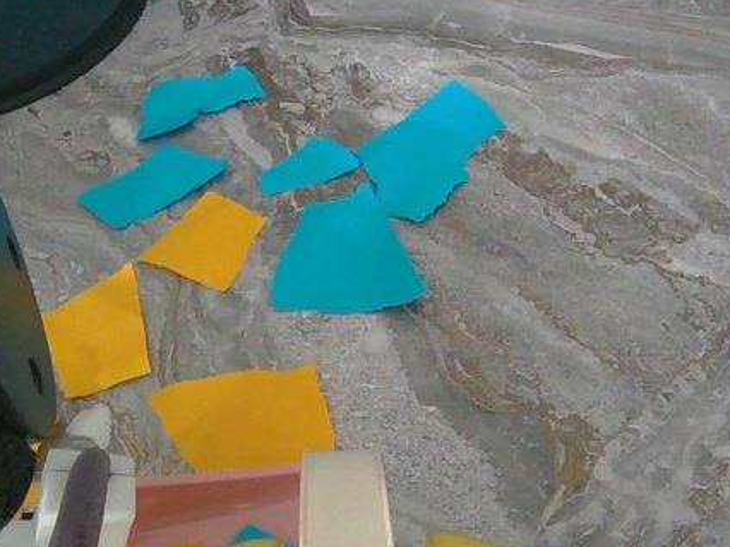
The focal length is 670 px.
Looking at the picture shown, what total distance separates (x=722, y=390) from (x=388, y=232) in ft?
0.52

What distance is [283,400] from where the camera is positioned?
0.28 m

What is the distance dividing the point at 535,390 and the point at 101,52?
33.1 centimetres

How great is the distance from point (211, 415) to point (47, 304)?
107 mm

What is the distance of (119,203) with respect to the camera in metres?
0.35

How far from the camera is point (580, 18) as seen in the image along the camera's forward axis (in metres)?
0.41

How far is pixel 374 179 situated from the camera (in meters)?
0.35

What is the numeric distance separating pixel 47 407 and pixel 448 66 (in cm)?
34.0

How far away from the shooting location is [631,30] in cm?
40.3

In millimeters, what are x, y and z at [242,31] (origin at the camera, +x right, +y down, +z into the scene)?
(-77, -151, 426)

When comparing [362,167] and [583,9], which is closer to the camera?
[362,167]

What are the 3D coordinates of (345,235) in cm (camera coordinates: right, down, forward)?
(-1.0, -1.8, 32.8)

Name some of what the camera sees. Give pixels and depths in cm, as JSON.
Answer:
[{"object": "dustpan", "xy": [216, 511], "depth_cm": 25.2}, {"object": "rounded cream handle", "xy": [345, 528], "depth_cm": 9.6}, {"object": "veined table", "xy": [653, 246], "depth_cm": 31.5}]

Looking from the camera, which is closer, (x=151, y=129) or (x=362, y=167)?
(x=362, y=167)

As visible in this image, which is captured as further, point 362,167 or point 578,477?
point 362,167

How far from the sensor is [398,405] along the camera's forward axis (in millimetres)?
278

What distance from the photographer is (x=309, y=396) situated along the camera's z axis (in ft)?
0.92

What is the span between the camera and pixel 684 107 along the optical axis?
365 millimetres
